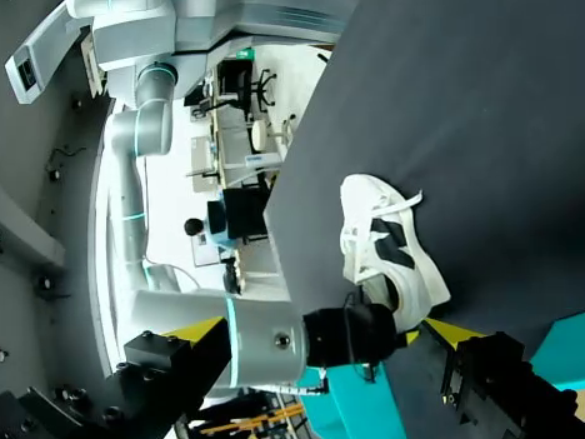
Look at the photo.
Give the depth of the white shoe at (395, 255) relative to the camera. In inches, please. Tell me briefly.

The estimated depth of the white shoe at (395, 255) from the camera is 14 in.

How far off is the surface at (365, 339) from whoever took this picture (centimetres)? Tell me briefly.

The z-distance from the camera to the surface at (365, 339) is 24 cm.

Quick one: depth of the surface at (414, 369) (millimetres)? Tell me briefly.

Seen from the camera, the surface at (414, 369) lies at a depth of 421 mm.

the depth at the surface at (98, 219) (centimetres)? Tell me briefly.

The depth of the surface at (98, 219) is 282 cm.

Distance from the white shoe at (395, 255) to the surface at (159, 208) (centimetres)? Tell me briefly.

As the crow flies, the surface at (159, 208) to the white shoe at (395, 255) is 365 cm.

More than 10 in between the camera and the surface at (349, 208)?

Yes.

